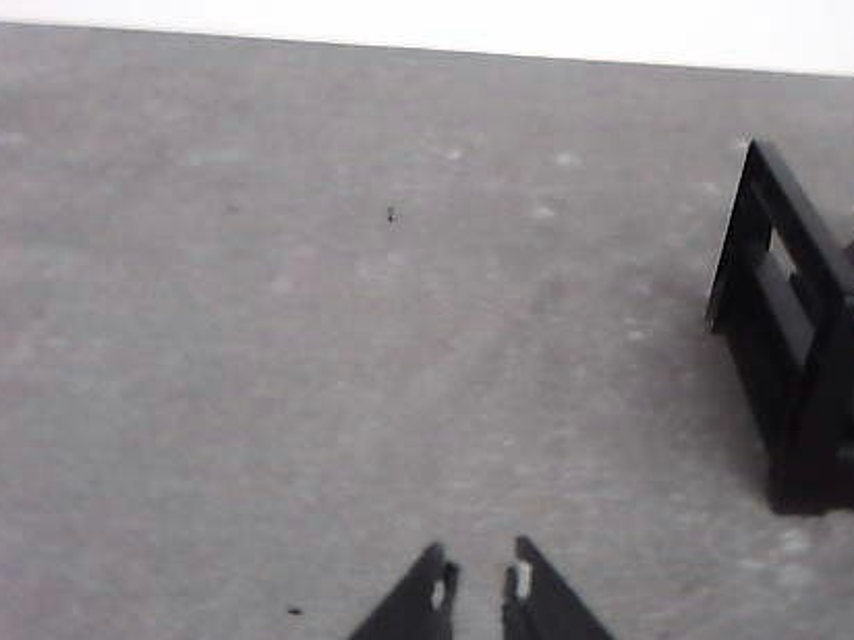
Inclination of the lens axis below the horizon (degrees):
32°
